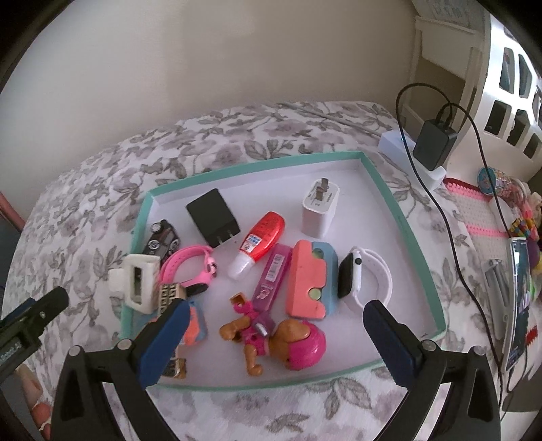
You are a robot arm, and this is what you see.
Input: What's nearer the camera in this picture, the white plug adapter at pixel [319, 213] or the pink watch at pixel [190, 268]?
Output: white plug adapter
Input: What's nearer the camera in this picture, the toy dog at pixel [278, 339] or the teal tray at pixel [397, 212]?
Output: toy dog
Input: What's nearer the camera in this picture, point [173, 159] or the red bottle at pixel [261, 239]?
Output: red bottle at pixel [261, 239]
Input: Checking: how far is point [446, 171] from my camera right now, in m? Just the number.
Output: 0.248
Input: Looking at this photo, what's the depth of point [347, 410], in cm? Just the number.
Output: 12.4
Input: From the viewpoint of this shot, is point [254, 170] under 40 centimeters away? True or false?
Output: True
